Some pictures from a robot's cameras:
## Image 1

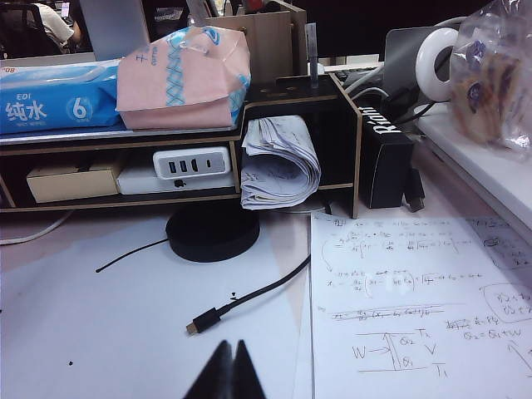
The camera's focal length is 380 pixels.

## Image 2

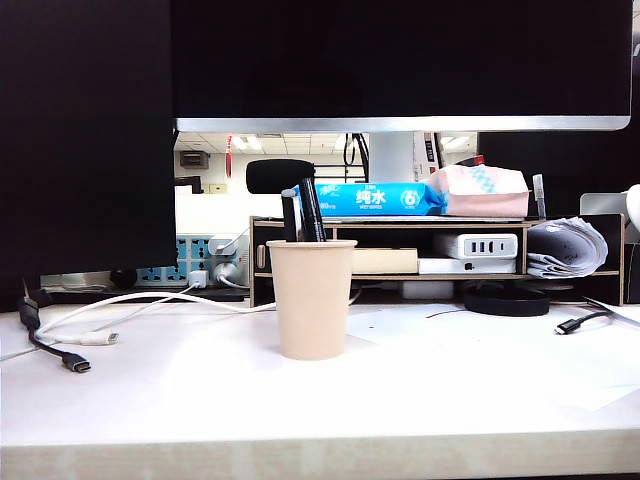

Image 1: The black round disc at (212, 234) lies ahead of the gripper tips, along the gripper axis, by 9.6 in.
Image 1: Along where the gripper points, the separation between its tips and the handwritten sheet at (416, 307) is 6.1 in.
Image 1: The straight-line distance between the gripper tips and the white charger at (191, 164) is 12.3 in.
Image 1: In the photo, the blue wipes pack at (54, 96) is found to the left of the gripper.
